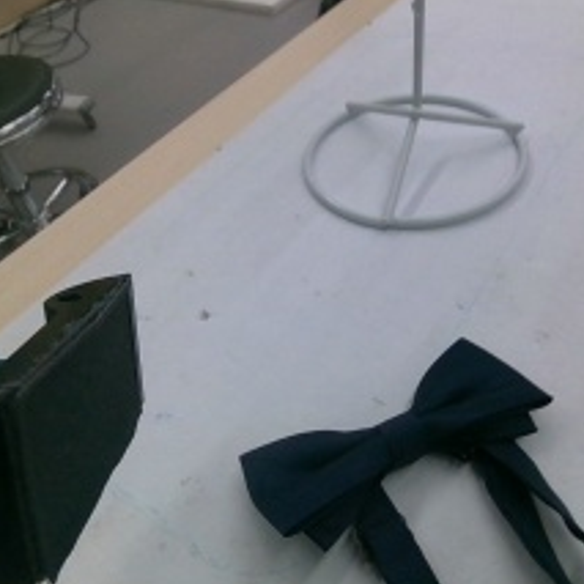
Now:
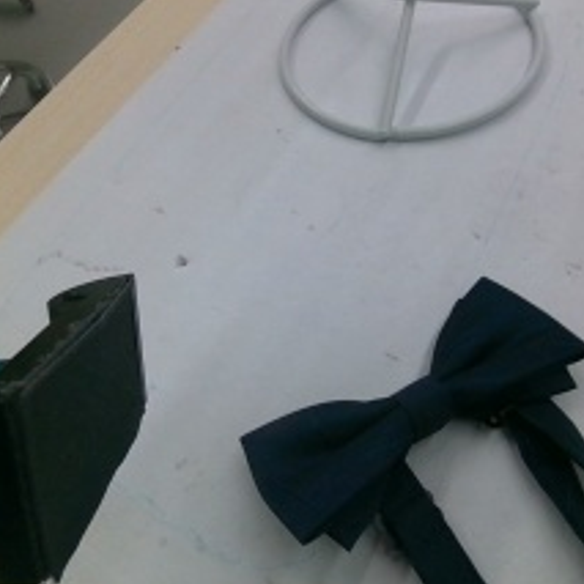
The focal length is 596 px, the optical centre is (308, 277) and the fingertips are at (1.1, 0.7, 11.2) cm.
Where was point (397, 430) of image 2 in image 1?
[375, 453]
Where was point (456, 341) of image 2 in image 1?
[434, 385]
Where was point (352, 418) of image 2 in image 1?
[337, 442]
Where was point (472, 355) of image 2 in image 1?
[448, 397]
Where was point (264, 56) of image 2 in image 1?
[291, 158]
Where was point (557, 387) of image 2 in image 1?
[520, 430]
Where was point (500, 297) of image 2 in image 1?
[476, 353]
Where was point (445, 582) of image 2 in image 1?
out of view
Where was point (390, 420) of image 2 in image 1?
[370, 445]
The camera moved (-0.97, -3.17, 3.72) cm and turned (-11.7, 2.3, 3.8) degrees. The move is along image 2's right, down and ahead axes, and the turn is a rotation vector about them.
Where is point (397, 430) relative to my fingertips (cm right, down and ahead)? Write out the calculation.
In image 1: (375, 453)
Lens distortion: small
Corrected for the turn = (375, 453) rotated by (11.7, -2.3, -3.8) degrees = (356, 322)
Disparity in y = 322 - 430 = -108 px
Pixels from centre = 322 - 277 = 45 px
Depth = (focal length * move down - pixels from centre * move ahead) / disparity = (596 * (-3.17) - 45 * 3.72) / (-108) = (-1889.32 - 167.4) / (-108) = -2056.72 / (-108) = 19.0 cm
Right of the camera = (x - centre x) * depth / focal length = (397 - 308) * 19.0 / 596 = 2.8 cm
Down from the camera = (y - centre y) * depth / focal length = (430 - 277) * 19.0 / 596 = 4.9 cm
From the fingertips = (right, down, depth) - fingertips = (2.8, 4.9, 19.0) - (1.1, 0.7, 11.2) = (1.7, 4.2, 7.8) cm
Between the fingers? no
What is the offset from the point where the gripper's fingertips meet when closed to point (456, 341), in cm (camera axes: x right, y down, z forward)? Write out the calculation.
In image 1: (434, 385)
Lens distortion: small
Corrected for the turn = (434, 385) rotated by (11.7, -2.3, -3.8) degrees = (410, 254)
Disparity in y = 254 - 341 = -87 px
Pixels from centre = 254 - 277 = -23 px
Depth = (focal length * move down - pixels from centre * move ahead) / disparity = (596 * (-3.17) - (-23) * 3.72) / (-87) = (-1889.32 - (-85.56)) / (-87) = -1803.76 / (-87) = 20.7 cm
Right of the camera = (x - centre x) * depth / focal length = (456 - 308) * 20.7 / 596 = 5.1 cm
Down from the camera = (y - centre y) * depth / focal length = (341 - 277) * 20.7 / 596 = 2.2 cm
From the fingertips = (right, down, depth) - fingertips = (5.1, 2.2, 20.7) - (1.1, 0.7, 11.2) = (4.0, 1.5, 9.5) cm
Between the fingers? no
